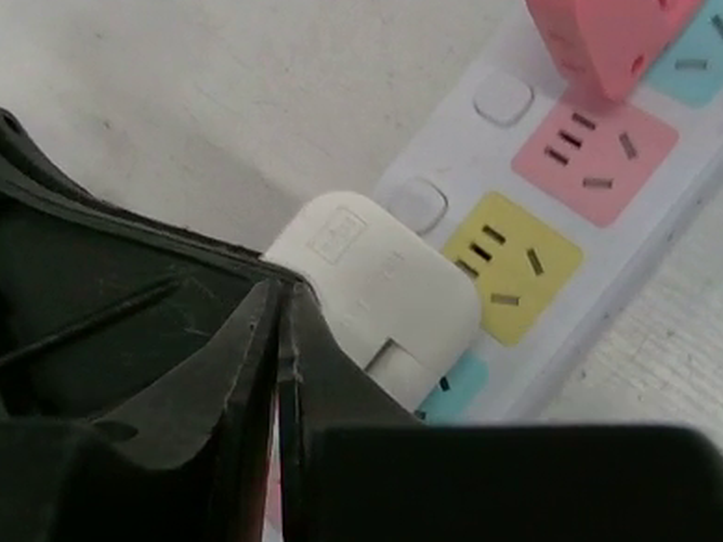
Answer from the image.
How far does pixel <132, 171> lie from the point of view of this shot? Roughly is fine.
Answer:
30 centimetres
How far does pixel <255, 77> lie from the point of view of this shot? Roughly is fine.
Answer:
29 centimetres
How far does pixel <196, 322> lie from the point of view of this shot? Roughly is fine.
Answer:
18 centimetres
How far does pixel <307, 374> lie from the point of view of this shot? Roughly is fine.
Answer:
10 centimetres
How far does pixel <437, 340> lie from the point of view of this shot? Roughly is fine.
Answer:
19 centimetres
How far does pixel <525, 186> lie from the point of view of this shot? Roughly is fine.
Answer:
22 centimetres
